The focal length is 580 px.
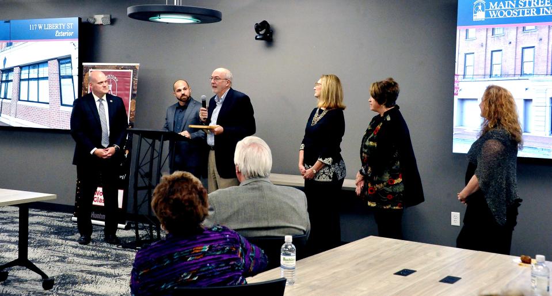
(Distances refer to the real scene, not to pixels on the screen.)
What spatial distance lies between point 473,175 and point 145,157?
178 inches

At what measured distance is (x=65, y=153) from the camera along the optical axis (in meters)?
7.61

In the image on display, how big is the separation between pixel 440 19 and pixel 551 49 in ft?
3.38

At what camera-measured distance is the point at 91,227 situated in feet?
19.1

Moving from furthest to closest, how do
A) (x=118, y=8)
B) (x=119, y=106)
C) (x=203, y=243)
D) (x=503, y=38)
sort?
(x=118, y=8) > (x=119, y=106) > (x=503, y=38) > (x=203, y=243)

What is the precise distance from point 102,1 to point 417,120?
170 inches

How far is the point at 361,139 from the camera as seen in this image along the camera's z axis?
572 cm

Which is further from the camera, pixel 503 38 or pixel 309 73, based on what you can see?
pixel 309 73

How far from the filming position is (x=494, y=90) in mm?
3480

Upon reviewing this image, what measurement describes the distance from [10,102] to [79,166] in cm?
268

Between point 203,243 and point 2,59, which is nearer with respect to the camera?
point 203,243

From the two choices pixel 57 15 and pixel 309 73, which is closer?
pixel 309 73

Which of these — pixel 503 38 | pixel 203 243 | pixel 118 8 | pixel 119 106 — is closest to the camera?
pixel 203 243

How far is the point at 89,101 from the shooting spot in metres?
5.75

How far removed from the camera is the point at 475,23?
490 centimetres

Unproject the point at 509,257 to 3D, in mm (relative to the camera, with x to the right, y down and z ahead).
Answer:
(1072, 503, 2643)

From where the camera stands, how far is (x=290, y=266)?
2.21m

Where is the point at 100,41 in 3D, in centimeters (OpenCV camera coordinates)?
(-224, -136, 735)

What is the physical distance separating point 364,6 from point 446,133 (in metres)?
1.49

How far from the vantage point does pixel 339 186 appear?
15.6ft

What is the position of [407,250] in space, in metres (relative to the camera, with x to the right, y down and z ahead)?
(0.63, 0.49, 2.75)

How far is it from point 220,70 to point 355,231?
2.10 metres

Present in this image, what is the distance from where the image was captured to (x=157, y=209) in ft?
6.05
